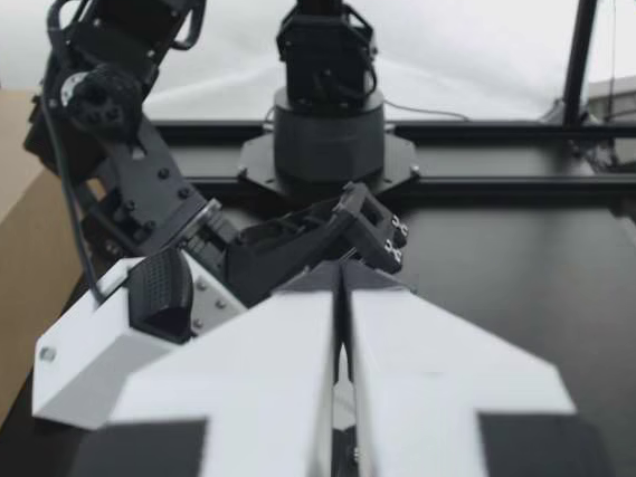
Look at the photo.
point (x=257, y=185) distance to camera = 75.0 centimetres.
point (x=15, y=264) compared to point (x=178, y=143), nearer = Point (x=15, y=264).
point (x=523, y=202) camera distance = 74.2 centimetres.
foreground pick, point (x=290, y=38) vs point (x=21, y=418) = Point (x=21, y=418).
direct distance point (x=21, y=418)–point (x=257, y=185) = 33.8 centimetres.
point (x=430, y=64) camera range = 104.1 centimetres.
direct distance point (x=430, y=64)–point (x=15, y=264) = 70.4 centimetres.
